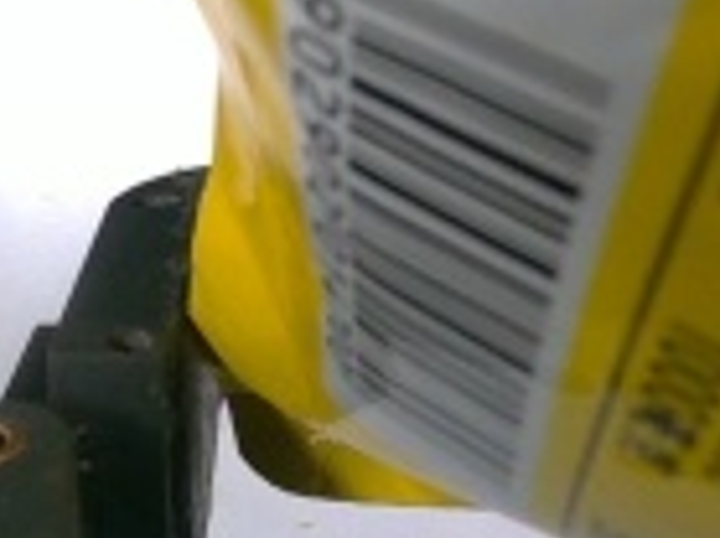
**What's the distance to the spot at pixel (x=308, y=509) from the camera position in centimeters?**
~20.7 cm

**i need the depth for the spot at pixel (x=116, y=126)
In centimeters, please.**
~28.1 cm

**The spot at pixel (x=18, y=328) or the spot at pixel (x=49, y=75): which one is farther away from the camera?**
The spot at pixel (x=49, y=75)

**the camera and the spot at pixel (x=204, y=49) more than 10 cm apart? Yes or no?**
Yes

